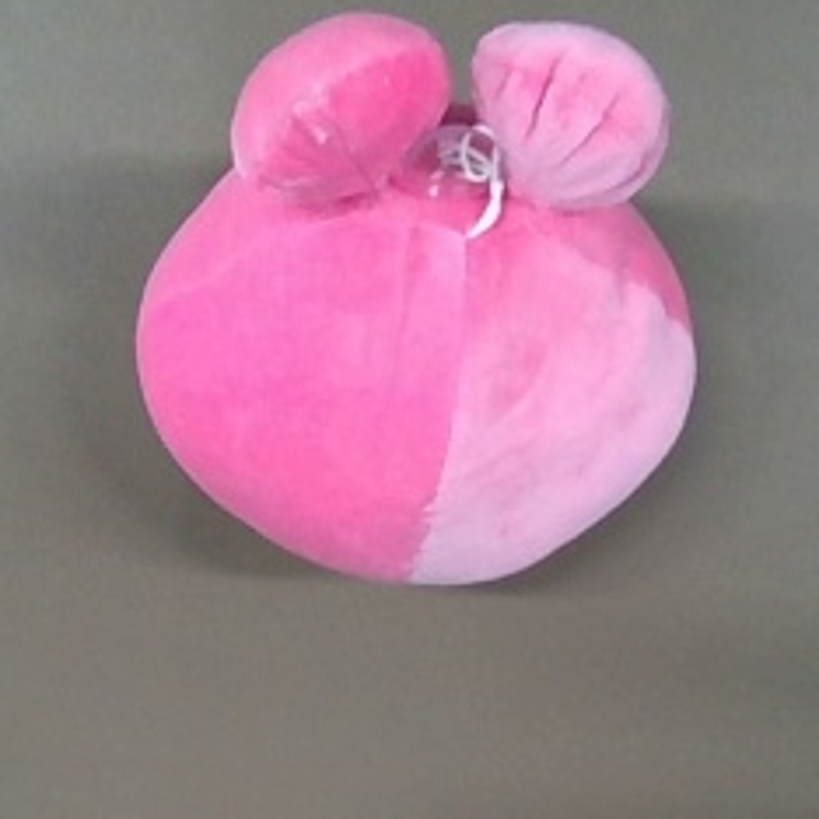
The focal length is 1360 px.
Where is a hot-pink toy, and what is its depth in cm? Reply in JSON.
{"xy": [421, 358], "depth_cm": 38.6}
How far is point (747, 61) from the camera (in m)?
0.501
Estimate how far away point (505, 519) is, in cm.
43.3
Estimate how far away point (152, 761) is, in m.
0.561
